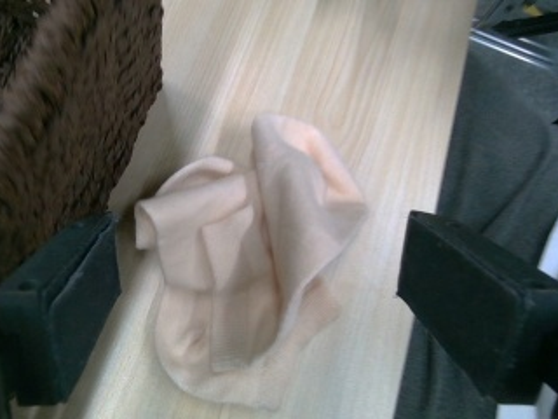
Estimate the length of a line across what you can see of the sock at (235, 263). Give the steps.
True span: about 15.0 cm
Edge pixels: (197, 395), (279, 115)
Span in pixels = sqrt((279 - 197)^2 + (395 - 115)^2) = 292 px
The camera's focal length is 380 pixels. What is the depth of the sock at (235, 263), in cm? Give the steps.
Depth = focal length * true span / span in pixels = 380 * 15.0 / 292 = 19.5 cm
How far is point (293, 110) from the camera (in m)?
0.224
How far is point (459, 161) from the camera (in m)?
0.310
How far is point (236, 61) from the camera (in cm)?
22.5
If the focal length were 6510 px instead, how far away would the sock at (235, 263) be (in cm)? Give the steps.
Depth = focal length * true span / span in pixels = 6510 * 15.0 / 292 = 334.4 cm
